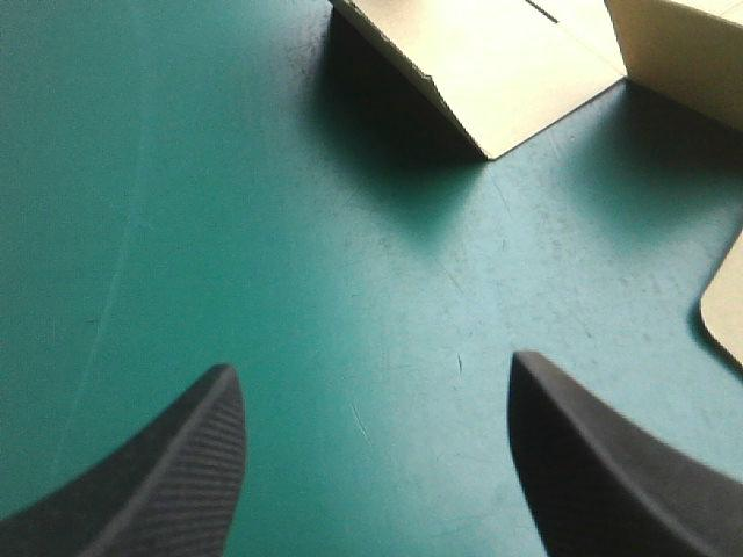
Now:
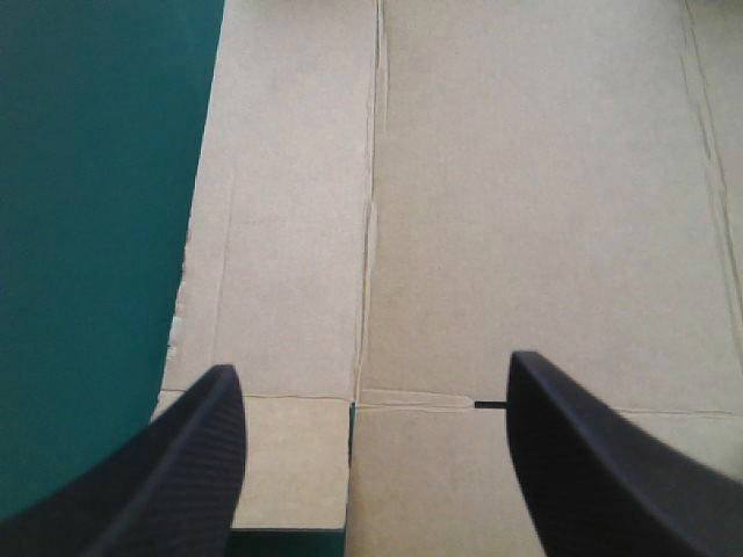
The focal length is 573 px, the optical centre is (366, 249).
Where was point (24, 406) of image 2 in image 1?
out of view
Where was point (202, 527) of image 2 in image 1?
on the gripper
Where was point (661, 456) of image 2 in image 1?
on the gripper
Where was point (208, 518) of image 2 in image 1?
on the gripper
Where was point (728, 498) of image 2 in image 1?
on the gripper
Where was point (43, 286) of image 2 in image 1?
out of view
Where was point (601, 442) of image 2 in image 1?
on the gripper
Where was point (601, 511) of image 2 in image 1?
on the gripper
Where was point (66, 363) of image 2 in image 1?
out of view
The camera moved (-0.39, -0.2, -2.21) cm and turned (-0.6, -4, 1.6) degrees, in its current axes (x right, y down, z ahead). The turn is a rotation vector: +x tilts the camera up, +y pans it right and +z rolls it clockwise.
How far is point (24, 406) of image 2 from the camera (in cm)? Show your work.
Match in image 1: out of view, so can't triangulate
Depth by eye ≈ 32.1 cm
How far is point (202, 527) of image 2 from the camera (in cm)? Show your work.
Match in image 1: it moves with the camera, so can't triangulate
Depth by eye ≈ 9.4 cm
